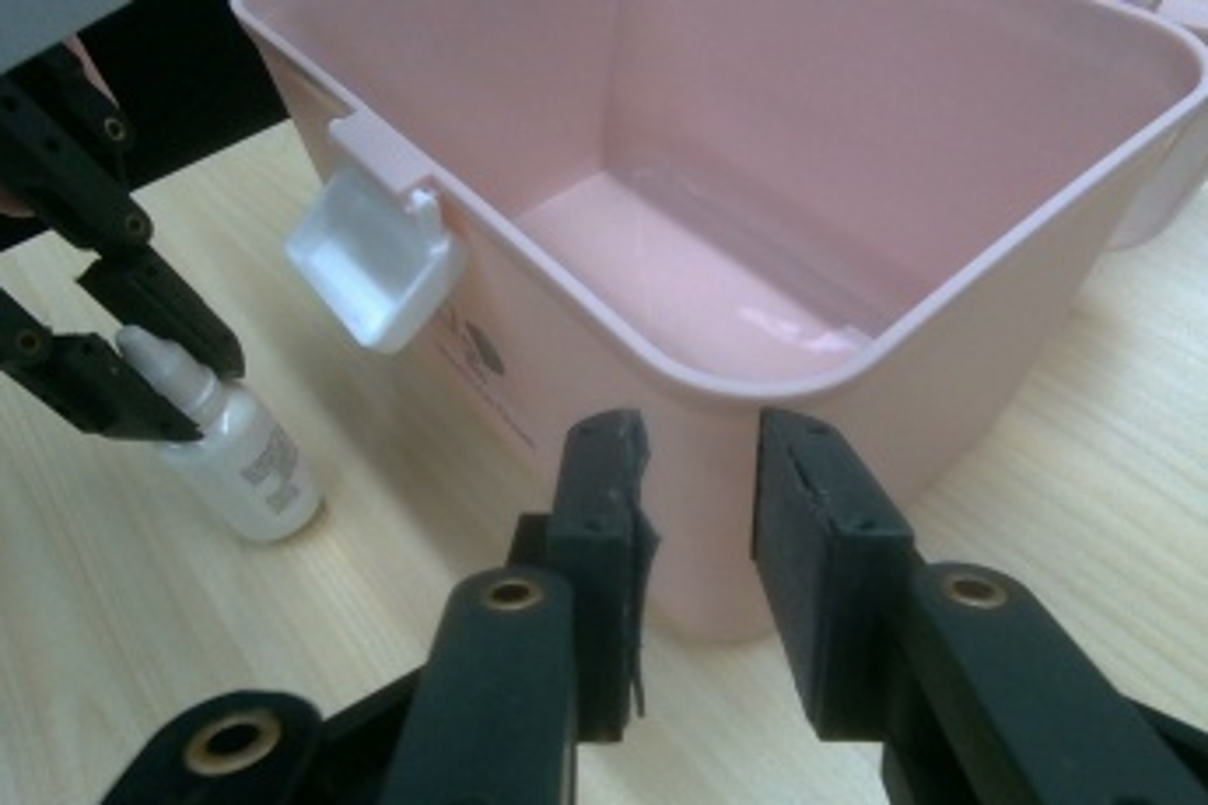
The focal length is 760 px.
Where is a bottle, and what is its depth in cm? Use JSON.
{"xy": [243, 460], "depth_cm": 21.8}
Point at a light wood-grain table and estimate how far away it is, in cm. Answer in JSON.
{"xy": [40, 614], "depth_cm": 24.3}
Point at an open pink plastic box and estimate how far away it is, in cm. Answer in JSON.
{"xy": [709, 264], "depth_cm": 31.7}
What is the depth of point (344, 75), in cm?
25.2
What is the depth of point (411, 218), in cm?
16.0
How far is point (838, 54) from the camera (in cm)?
25.2
